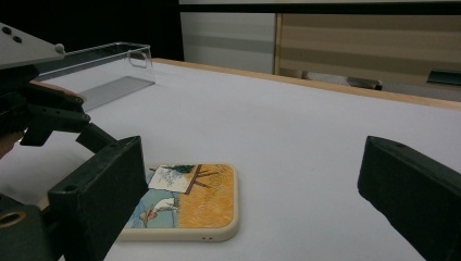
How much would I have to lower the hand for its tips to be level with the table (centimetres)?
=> About 9.4 cm.
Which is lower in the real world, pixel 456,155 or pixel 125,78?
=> Pixel 456,155.
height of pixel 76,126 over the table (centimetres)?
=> About 5.5 cm.
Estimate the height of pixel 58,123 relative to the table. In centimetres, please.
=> About 6.4 cm.
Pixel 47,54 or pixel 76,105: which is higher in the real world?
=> Pixel 47,54.
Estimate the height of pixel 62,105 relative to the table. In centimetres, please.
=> About 7.3 cm.
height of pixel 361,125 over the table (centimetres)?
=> About 0.0 cm.
